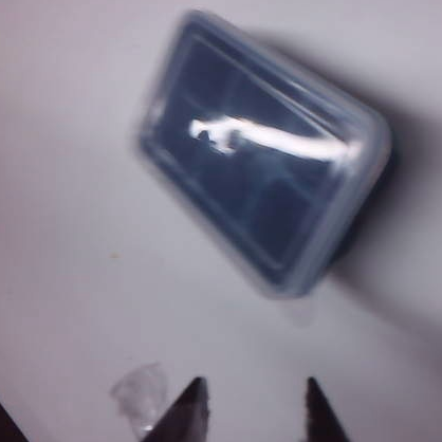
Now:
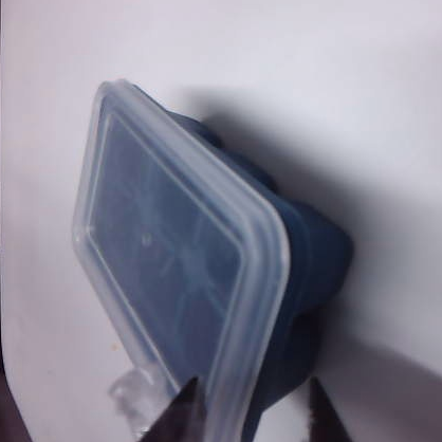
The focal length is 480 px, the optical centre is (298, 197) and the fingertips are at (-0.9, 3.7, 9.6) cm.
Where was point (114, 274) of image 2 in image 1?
[184, 167]
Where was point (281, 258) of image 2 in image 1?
[384, 151]
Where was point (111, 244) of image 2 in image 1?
[182, 143]
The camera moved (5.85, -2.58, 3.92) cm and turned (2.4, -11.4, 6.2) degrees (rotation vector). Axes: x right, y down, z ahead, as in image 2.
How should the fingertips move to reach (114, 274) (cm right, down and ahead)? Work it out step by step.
Match in image 1: (184, 167)
Lens distortion: small
Without the rotation = (184, 167) rotated by (-2.4, 11.4, -6.2) degrees = (280, 195)
Parallax in x = 280 - 114 = 166 px
Pixels from centre = 280 - 298 = -18 px
Depth = (focal length * move right - pixels from centre * move ahead) / parallax = (480 * 5.85 - (-18) * 3.92) / 166 = (2808 - (-70.56)) / 166 = 2878.56 / 166 = 17.3 cm
Right of the camera = (x - centre x) * depth / focal length = (114 - 298) * 17.3 / 480 = -6.6 cm
Down from the camera = (y - centre y) * depth / focal length = (274 - 197) * 17.3 / 480 = 2.8 cm
From the fingertips = (right, down, depth) - fingertips = (-6.6, 2.8, 17.3) - (-0.9, 3.7, 9.6) = (-5.7, -0.9, 7.7) cm
Between the fingers? no
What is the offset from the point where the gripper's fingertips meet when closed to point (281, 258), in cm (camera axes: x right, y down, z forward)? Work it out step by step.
Match in image 1: (384, 151)
Lens distortion: small
Without the rotation = (384, 151) rotated by (-2.4, 11.4, -6.2) degrees = (482, 154)
Parallax in x = 482 - 281 = 201 px
Pixels from centre = 482 - 298 = 184 px
Depth = (focal length * move right - pixels from centre * move ahead) / parallax = (480 * 5.85 - 184 * 3.92) / 201 = (2808 - 721.28) / 201 = 2086.72 / 201 = 10.4 cm
Right of the camera = (x - centre x) * depth / focal length = (281 - 298) * 10.4 / 480 = -0.4 cm
Down from the camera = (y - centre y) * depth / focal length = (258 - 197) * 10.4 / 480 = 1.3 cm
From the fingertips = (right, down, depth) - fingertips = (-0.4, 1.3, 10.4) - (-0.9, 3.7, 9.6) = (0.5, -2.4, 0.8) cm
Between the fingers? no
